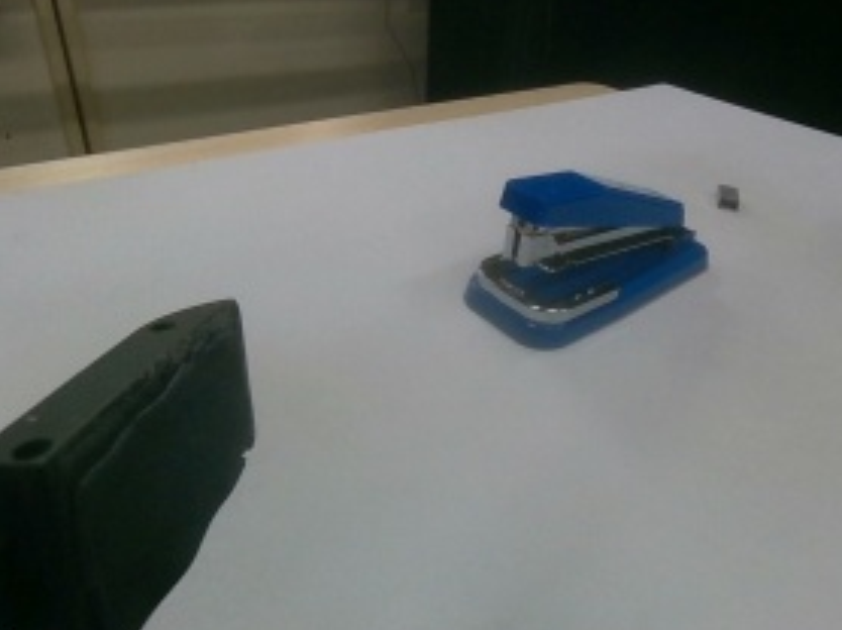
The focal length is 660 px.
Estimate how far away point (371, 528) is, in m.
0.191
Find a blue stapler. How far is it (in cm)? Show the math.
Pixel: (601, 243)
Edges: (468, 298), (661, 197)
Span in pixels = √((661 - 468)² + (298 - 197)²) = 218 px
True span ≈ 10.5 cm
Depth = focal length × true span / span in pixels = 660 × 10.5 / 218 = 31.8 cm
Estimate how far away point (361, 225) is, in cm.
36.1
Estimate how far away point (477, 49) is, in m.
1.453
